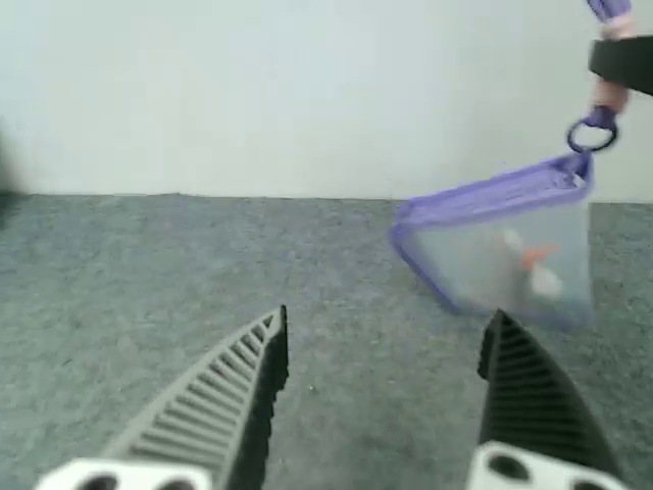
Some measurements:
Q: The plain pale wall at <256, 92> is how far from the camera? No need to be exact.
A: The plain pale wall at <256, 92> sits about 48 cm away.
Q: Depth of the spot at pixel <230, 291> from the viewer? No need to be exact.
A: That's 46 cm.
Q: Tell me the distance from the camera to the spot at pixel <88, 373>. No need to be exact.
A: Maybe 38 cm.
Q: depth from camera for the spot at pixel <252, 180>
No need to be exact.
A: I'd say 55 cm.
Q: From the spot at pixel <364, 354>, how far is the plain pale wall at <256, 92>? No need to be exact.
A: 29 cm
Q: In terms of depth, which comes first from the camera: the spot at pixel <364, 354> or the spot at pixel <496, 111>?
A: The closer one is the spot at pixel <364, 354>.
